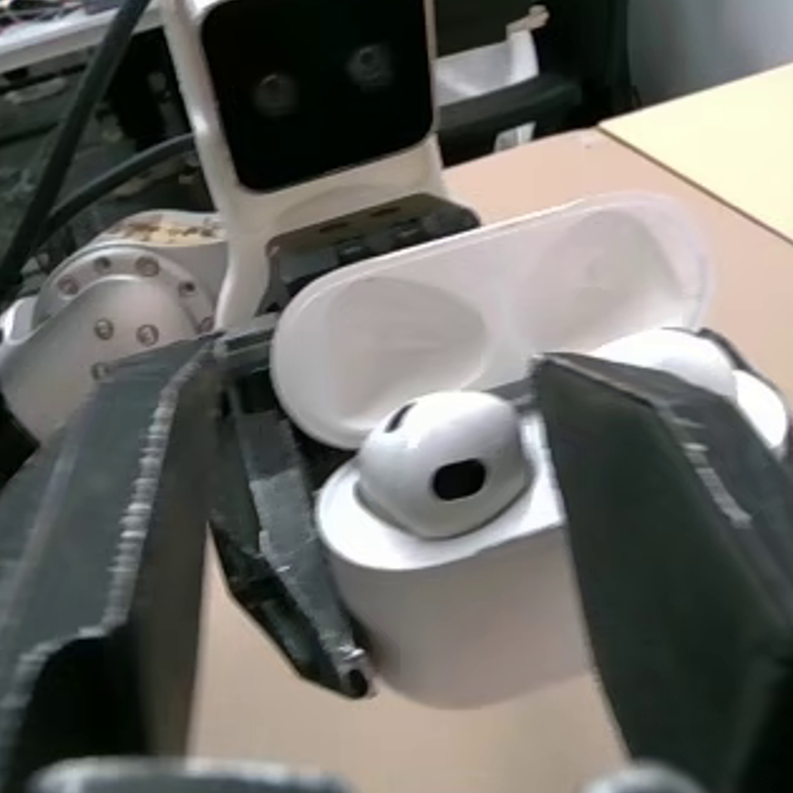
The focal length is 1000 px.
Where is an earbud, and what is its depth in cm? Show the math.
Pixel: (446, 464)
Edge pixels: (359, 486), (521, 447)
Apparent size = √((521 − 359)² + (486 − 447)²) = 167 px
Actual size ≈ 1.9 cm
Depth = focal length × actual size ÷ apparent size = 1000 × 1.9 ÷ 167 = 11.4 cm
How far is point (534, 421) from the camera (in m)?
0.129
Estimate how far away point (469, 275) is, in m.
0.149
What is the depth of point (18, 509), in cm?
6.7
